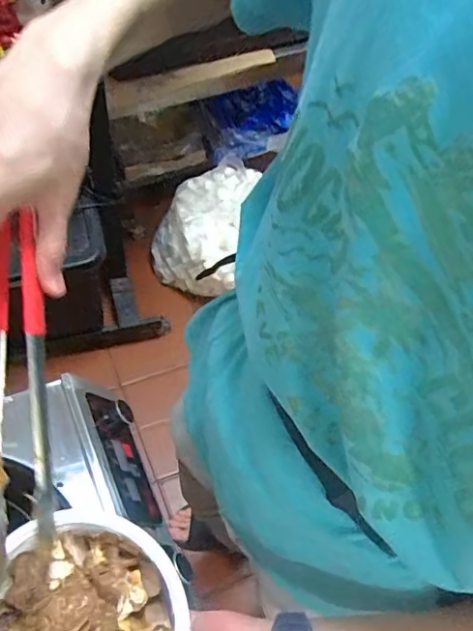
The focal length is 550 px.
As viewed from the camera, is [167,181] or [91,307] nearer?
[91,307]

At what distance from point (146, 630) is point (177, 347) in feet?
3.988

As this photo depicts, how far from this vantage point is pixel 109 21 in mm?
335

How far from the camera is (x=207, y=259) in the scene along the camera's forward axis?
5.137 ft

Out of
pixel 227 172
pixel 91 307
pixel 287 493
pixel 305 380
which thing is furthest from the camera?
pixel 227 172

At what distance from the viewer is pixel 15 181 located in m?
0.308

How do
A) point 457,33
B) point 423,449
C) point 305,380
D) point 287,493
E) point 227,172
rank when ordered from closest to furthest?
point 457,33
point 423,449
point 305,380
point 287,493
point 227,172

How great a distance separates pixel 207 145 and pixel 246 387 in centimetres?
147.0

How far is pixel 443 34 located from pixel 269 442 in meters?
0.261

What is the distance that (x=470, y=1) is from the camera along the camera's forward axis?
20.5cm

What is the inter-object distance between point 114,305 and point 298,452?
1.273 metres

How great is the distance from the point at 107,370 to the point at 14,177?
1.285 metres

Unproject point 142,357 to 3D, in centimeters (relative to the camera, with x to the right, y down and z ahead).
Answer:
(-27.6, 12.5, 158.4)

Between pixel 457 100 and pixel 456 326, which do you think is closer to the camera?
pixel 457 100

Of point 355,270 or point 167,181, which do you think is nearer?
point 355,270

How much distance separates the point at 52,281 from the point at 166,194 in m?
1.472

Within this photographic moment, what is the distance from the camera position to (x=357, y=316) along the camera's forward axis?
0.272 m

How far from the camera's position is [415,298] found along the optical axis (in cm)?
25.5

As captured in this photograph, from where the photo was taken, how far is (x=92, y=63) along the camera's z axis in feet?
1.069

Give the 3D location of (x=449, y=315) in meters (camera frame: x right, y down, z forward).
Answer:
(0.089, 0.001, 0.247)

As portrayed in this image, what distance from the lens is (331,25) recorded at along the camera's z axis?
26.7 centimetres

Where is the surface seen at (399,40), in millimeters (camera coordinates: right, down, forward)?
(59, -101, 226)

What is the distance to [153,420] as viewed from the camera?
1483 mm
